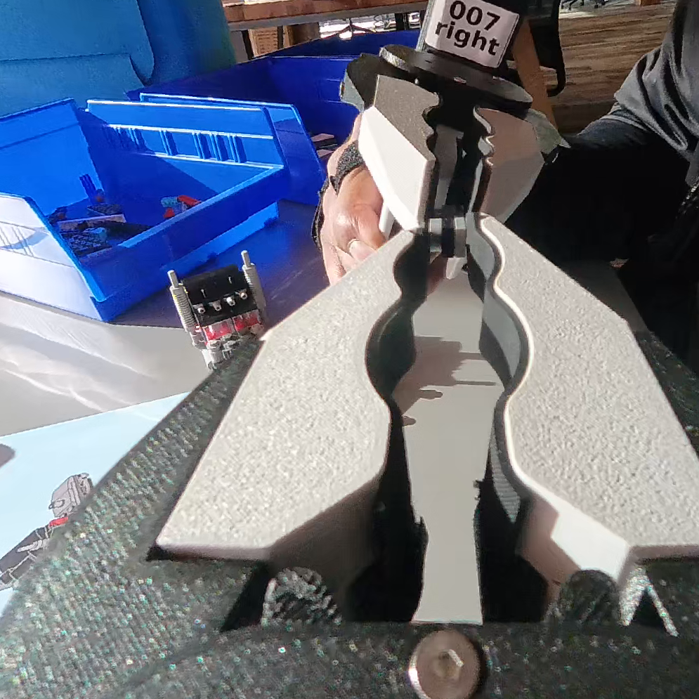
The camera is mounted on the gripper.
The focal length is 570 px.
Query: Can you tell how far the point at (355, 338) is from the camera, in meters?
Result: 0.096
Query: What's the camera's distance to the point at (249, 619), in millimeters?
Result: 68
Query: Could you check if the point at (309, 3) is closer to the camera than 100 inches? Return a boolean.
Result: True
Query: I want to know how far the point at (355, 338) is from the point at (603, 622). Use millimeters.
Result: 55
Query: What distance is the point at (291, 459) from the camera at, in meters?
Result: 0.079
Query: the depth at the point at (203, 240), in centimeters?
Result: 46.5
